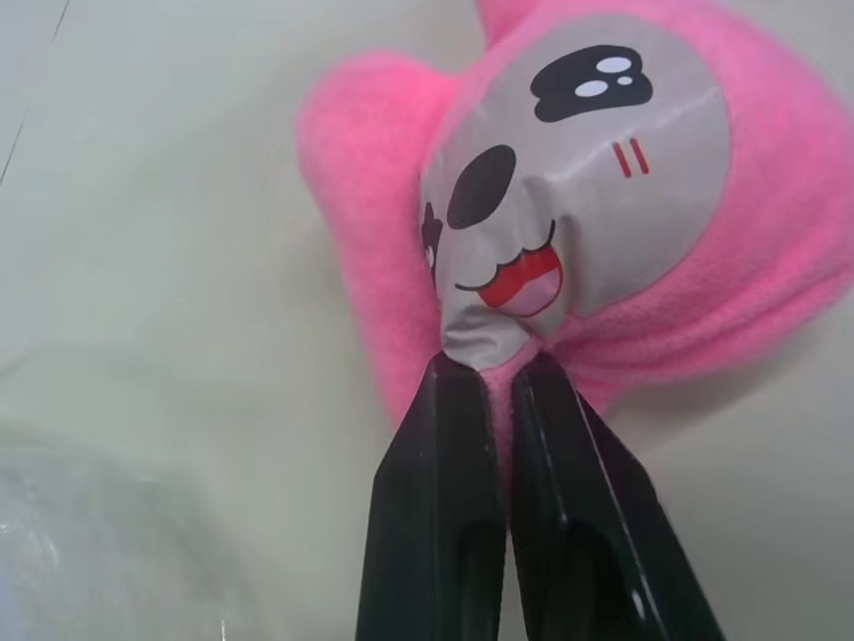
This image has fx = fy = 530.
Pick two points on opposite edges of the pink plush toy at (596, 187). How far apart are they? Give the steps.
Actual size ≈ 8.4 cm
Edge pixels: (349, 290), (827, 91)
Apparent size = √((827 - 349)² + (290 - 91)²) = 518 px
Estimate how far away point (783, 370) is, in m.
0.09
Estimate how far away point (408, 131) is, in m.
0.10
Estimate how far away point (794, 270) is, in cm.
7.3
